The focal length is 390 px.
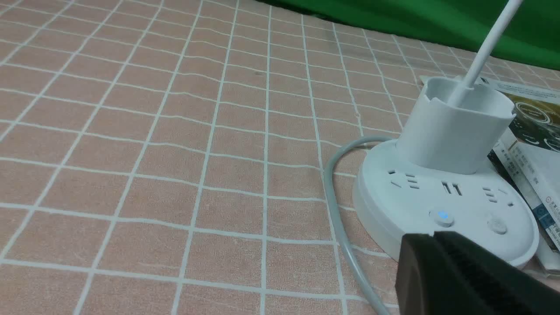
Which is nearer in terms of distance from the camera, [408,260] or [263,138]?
[408,260]

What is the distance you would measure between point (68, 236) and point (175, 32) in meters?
0.331

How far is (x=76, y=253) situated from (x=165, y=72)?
9.26 inches

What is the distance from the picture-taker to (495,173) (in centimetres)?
33.3

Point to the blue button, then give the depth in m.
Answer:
[442,215], 0.271 m

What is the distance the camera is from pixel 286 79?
18.18 inches

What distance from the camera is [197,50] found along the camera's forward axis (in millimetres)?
474

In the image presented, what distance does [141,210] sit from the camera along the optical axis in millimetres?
271

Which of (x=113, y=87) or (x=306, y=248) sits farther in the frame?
(x=113, y=87)

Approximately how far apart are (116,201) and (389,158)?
0.207 m

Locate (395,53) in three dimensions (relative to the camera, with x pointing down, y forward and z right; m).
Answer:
(-0.166, 0.601, 0.173)

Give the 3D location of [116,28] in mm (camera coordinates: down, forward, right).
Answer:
(-160, 475, -198)

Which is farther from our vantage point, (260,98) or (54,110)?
(260,98)

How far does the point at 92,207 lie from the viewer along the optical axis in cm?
26.5

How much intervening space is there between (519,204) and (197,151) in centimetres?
25.7

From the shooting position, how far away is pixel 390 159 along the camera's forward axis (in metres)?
0.317

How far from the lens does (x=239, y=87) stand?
425 mm

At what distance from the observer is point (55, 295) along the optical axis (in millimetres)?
216
